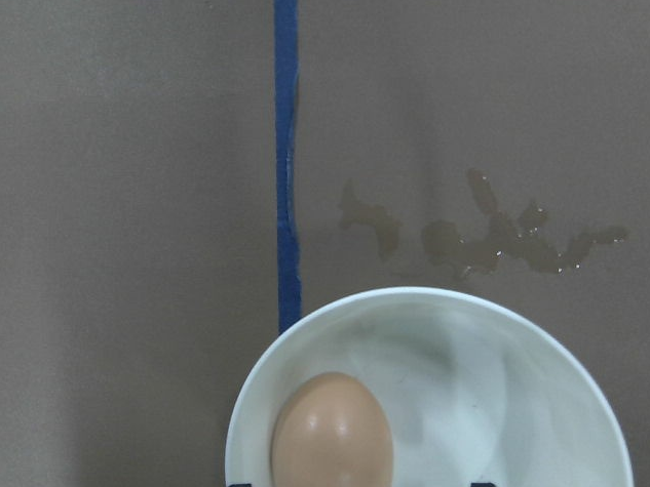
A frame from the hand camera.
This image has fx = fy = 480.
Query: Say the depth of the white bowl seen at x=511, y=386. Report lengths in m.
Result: 0.179 metres
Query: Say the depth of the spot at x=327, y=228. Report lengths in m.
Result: 0.196 metres
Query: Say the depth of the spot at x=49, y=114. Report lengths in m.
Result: 0.221 metres
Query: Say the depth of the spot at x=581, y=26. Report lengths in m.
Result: 0.174 metres
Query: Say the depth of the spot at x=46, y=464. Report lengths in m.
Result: 0.228 metres
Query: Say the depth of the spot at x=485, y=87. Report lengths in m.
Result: 0.181 metres
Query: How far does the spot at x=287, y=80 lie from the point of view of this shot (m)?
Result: 0.198 metres
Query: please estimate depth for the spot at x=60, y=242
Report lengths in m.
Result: 0.222 metres
